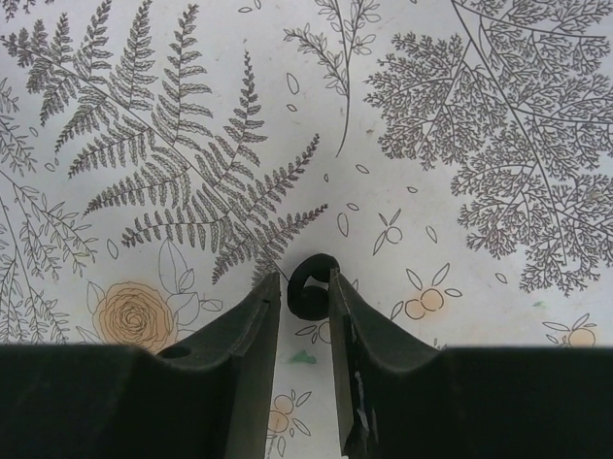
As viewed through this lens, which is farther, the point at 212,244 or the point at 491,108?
the point at 212,244

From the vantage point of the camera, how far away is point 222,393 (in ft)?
0.17

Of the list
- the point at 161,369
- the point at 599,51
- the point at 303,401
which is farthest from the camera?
the point at 303,401

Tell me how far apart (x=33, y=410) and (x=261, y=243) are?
0.434 feet

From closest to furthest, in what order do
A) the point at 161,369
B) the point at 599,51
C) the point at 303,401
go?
the point at 161,369
the point at 599,51
the point at 303,401

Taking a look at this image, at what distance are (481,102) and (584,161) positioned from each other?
0.04m

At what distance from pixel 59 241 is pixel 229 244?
3.26 inches

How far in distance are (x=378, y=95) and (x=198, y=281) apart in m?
0.11

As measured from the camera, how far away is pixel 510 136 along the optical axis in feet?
0.47

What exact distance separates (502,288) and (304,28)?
0.13 metres

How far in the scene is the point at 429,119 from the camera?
5.77 inches

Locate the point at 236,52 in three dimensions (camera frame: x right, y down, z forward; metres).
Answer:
(-0.028, -0.071, 0.153)

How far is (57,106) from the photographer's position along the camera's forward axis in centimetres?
16.7

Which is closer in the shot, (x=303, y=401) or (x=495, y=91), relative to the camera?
(x=495, y=91)

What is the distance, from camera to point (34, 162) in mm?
172

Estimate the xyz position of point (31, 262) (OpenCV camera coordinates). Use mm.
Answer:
(-132, 16, 181)

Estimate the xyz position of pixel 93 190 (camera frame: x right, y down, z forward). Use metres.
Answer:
(-0.095, -0.017, 0.170)

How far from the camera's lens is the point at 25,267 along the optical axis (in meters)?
0.18

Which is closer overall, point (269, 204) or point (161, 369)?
point (161, 369)

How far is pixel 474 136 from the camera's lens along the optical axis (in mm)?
145

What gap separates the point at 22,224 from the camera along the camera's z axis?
17.8cm

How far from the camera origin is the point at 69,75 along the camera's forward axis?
16.4 cm
